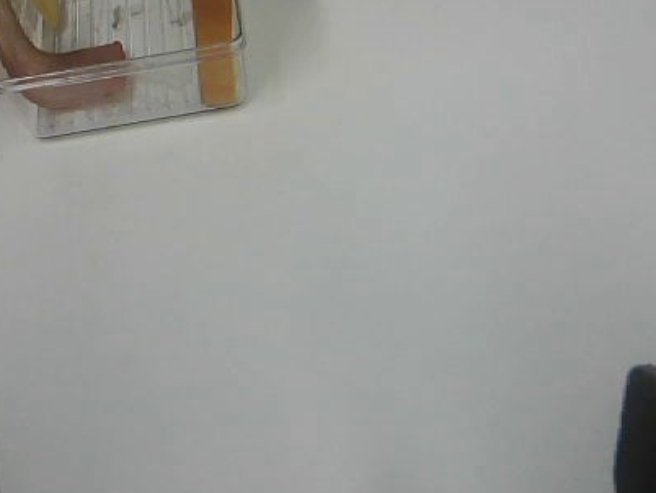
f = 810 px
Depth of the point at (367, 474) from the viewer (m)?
0.332
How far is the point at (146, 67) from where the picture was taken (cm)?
40.5
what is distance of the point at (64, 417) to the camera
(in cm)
35.4
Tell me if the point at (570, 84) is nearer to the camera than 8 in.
no
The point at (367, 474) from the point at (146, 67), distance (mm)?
223
